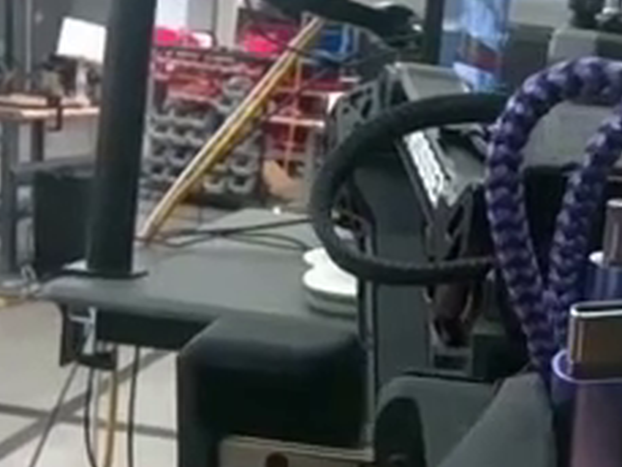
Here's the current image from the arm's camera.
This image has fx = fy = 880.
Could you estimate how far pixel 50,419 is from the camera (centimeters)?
About 293.5 cm.
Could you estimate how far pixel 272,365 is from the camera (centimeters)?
About 20.1 cm.
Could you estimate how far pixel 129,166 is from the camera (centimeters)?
About 101.6 cm.
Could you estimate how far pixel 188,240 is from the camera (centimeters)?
About 121.3 cm.
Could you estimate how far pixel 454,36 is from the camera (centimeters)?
About 84.7 cm.
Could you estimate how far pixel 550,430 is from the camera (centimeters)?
About 8.6 cm.
